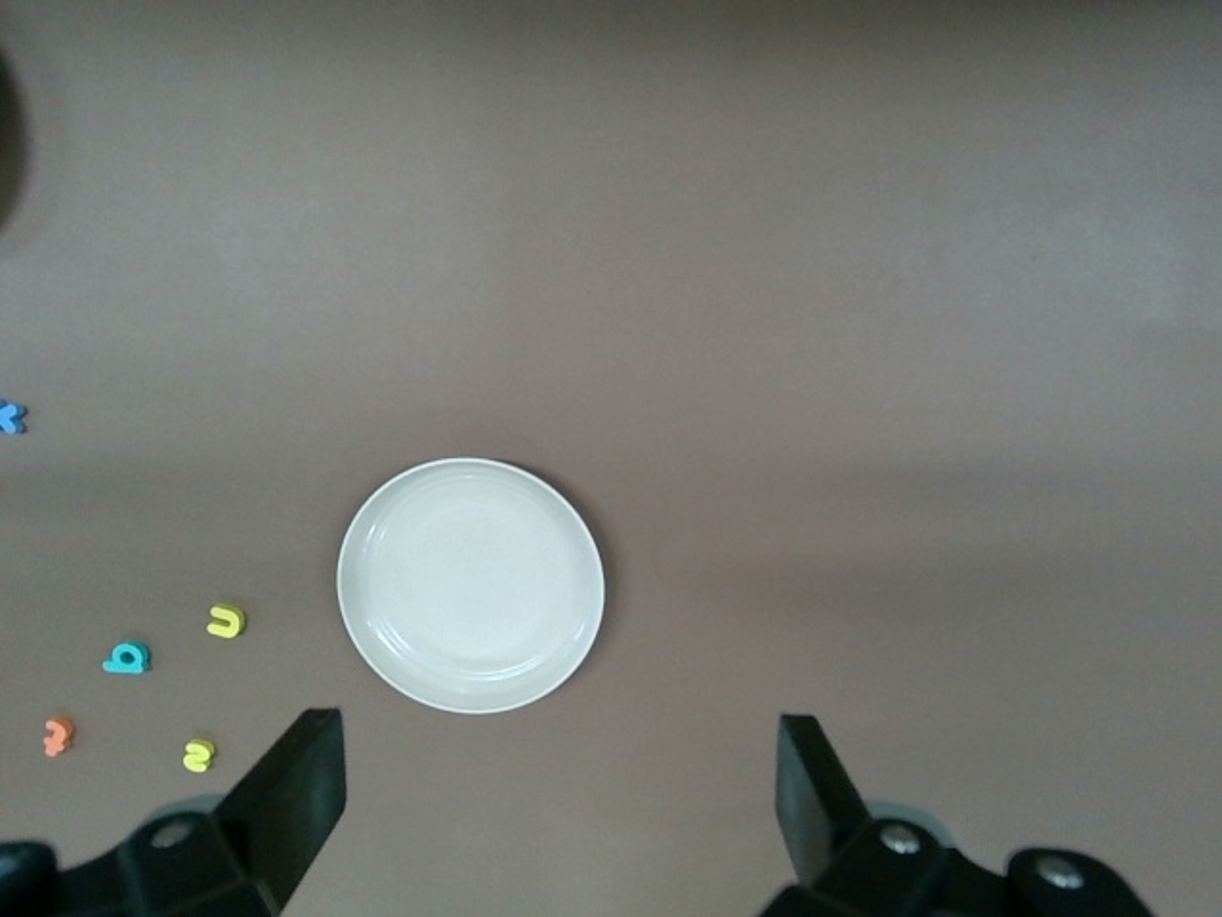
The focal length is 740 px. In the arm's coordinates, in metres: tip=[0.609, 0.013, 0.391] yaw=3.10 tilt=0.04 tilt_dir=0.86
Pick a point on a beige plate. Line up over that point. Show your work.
Beige plate: pixel (474, 585)
Where the gripper would land: (610, 463)
Offset right in the picture ≈ -0.105 m
Offset up in the picture ≈ -0.094 m
Picture right, in the arm's axes = (cos(yaw), sin(yaw)) = (cos(3.10), sin(3.10)) = (-0.999, 0.042)
Picture up, in the arm's axes = (-sin(yaw), cos(yaw)) = (-0.042, -0.999)
Move = offset right × picture right + offset up × picture up = -0.105 × (-0.999, 0.042) + (-0.094) × (-0.042, -0.999) = (0.109, 0.089) m
Target = tip + move = (0.609, 0.013) + (0.109, 0.089) = (0.718, 0.102) m
Length of the move = √(0.109² + 0.089²) = 0.141 m
Lined up already (within 0.02 m)? 0.141 ≥ 0.02, so no
